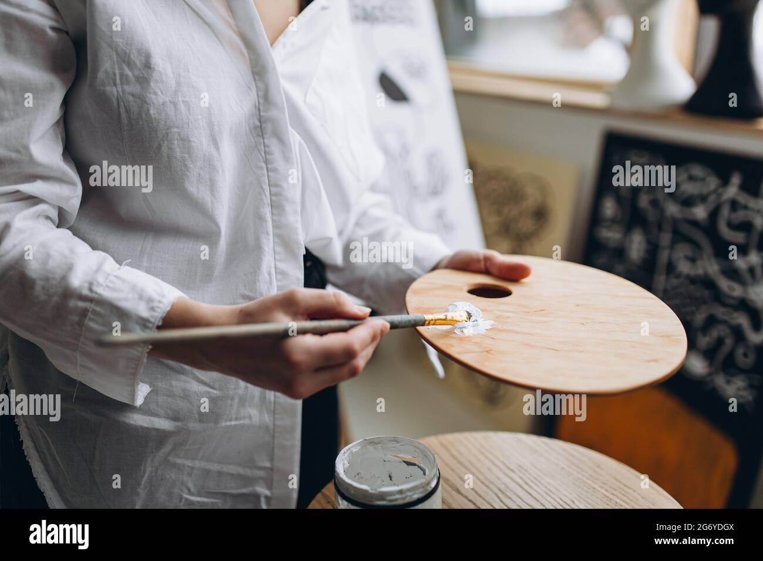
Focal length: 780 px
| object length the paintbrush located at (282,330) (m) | 0.280 |
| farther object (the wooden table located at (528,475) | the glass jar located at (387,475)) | wooden table |
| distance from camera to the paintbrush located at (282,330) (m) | 0.591 |
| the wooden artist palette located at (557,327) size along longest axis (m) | 0.248 |
